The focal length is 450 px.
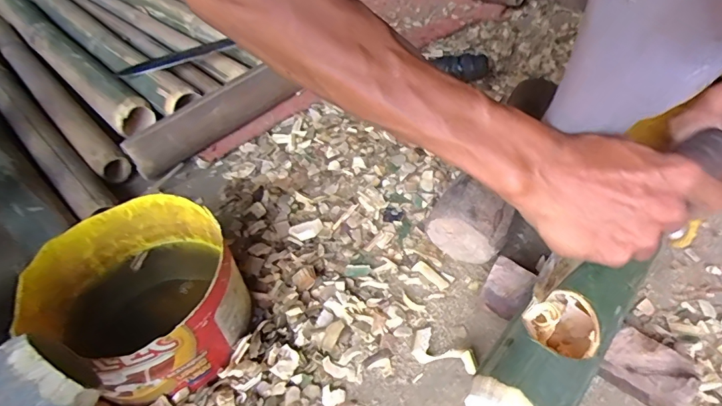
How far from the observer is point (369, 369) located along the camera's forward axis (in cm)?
37.7

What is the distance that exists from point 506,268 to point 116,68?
0.659 metres

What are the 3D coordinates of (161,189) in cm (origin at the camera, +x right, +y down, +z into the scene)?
(-24.1, -1.7, 55.1)

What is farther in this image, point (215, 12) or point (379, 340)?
point (379, 340)

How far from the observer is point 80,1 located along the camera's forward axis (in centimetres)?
93.5

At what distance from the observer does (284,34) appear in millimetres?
250

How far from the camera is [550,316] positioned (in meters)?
0.309

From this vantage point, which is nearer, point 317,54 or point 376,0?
point 317,54

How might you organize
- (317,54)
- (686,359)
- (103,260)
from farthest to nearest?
(103,260)
(686,359)
(317,54)

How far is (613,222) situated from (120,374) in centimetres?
33.7

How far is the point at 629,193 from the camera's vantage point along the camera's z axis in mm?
254

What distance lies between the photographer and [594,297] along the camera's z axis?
31.0 cm

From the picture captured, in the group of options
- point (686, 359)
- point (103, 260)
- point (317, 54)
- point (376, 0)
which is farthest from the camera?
point (376, 0)

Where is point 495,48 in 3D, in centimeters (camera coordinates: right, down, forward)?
(20.7, -23.6, 68.3)

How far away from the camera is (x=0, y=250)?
0.514 m

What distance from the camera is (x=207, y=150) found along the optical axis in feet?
1.863

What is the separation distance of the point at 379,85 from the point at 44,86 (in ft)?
2.044

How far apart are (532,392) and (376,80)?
0.679 feet

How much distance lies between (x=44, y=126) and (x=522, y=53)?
2.233ft

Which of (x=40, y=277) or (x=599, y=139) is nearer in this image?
(x=599, y=139)

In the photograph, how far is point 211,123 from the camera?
550 mm

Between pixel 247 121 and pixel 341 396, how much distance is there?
0.370 meters

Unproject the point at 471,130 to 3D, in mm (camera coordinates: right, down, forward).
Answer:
(65, -42, 260)
